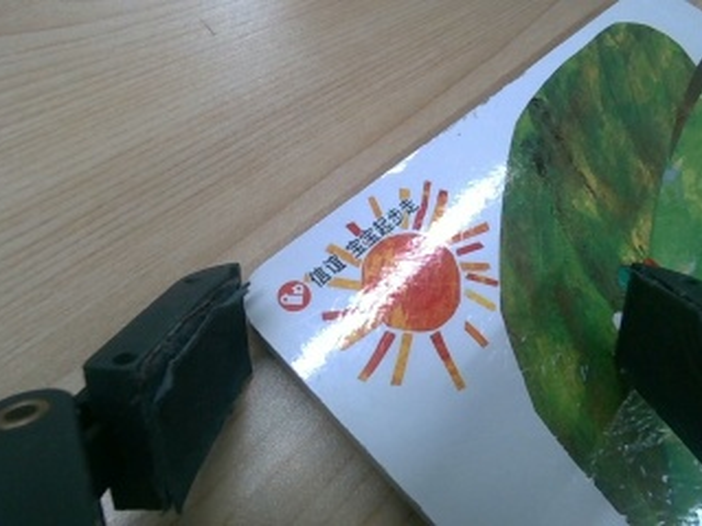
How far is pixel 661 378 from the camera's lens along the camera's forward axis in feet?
0.261

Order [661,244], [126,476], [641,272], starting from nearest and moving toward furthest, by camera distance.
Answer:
[126,476]
[641,272]
[661,244]

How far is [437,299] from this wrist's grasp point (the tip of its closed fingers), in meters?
0.004

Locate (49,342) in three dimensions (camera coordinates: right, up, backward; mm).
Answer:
(-64, -17, -104)

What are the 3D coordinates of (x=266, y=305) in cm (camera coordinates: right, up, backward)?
(-1.8, -0.9, -10.3)

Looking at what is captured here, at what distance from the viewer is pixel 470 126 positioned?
0.438 feet

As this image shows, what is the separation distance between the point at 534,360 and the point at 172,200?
95mm

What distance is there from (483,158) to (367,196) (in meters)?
0.031

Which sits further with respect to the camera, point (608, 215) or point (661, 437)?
point (608, 215)

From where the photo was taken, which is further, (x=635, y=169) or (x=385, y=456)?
(x=635, y=169)

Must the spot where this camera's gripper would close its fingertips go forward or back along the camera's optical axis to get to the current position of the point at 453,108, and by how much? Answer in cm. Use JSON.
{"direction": "forward", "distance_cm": 3.5}

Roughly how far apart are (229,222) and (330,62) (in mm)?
66

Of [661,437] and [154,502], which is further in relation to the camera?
[661,437]

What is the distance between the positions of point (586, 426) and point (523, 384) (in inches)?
0.67

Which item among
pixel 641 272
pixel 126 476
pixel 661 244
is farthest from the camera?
pixel 661 244

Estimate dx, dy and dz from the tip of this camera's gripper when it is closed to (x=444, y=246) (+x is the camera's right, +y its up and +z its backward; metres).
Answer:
(0.006, 0.012, -0.004)

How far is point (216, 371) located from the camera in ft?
0.260

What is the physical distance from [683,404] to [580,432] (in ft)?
0.075

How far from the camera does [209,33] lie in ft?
0.497

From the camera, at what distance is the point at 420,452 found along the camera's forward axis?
0.098 m

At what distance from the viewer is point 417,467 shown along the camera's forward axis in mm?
97

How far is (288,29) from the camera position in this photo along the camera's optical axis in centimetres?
15.7

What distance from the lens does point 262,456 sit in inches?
3.85

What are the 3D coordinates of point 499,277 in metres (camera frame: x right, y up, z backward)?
(0.032, -0.003, -0.100)

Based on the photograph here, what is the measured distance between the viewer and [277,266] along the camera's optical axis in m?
0.113

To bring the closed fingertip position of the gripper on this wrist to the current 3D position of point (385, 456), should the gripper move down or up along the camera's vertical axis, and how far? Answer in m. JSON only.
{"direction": "down", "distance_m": 0.032}
